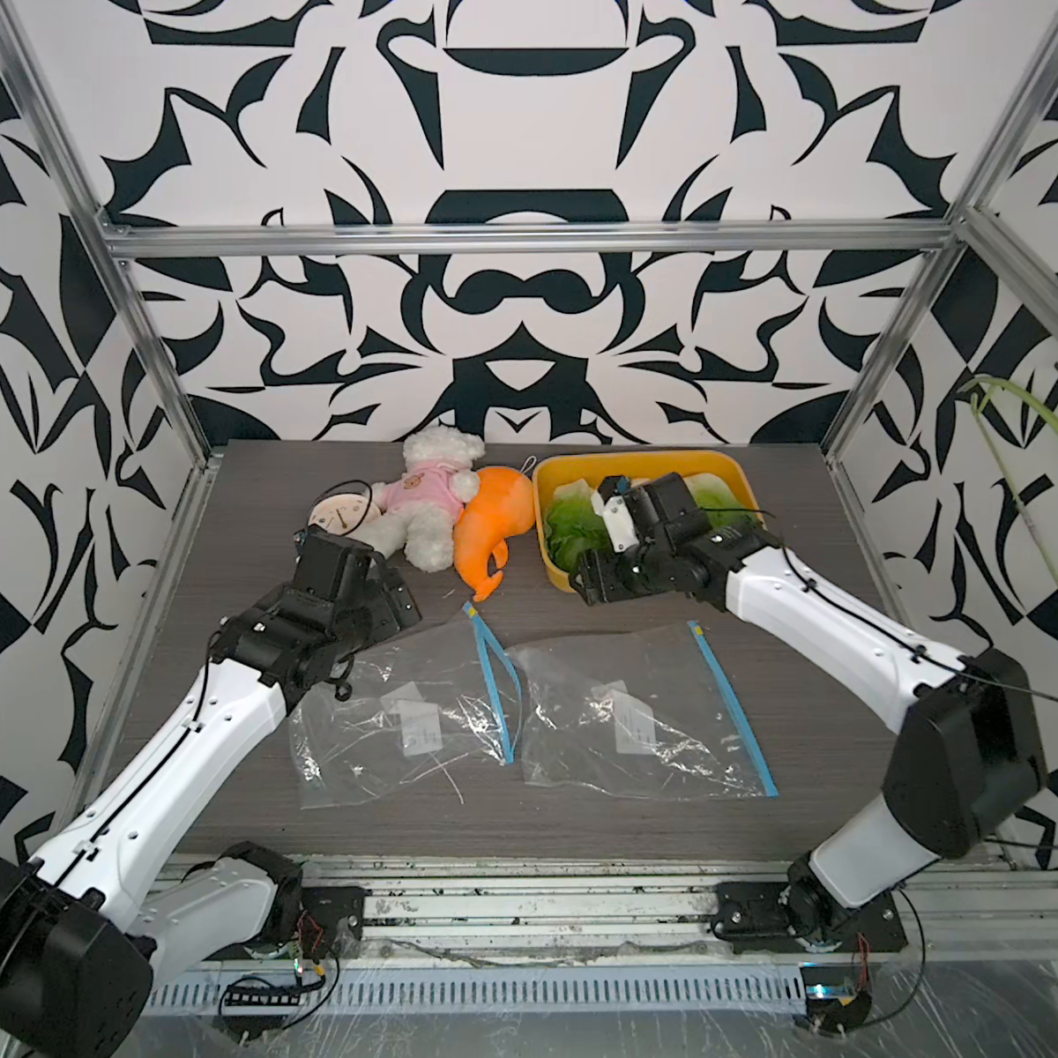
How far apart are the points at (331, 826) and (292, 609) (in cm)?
36.9
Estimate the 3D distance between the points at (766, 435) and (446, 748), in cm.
83.0
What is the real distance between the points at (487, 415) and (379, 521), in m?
0.312
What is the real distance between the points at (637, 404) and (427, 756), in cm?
71.5
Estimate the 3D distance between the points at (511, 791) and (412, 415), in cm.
67.3
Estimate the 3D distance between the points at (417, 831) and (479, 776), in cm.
9.9
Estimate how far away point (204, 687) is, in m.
0.495
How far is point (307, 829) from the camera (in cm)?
81.7
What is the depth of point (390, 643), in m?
0.948
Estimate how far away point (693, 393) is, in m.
1.198
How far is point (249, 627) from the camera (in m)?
0.551
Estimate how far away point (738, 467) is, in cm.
111.2
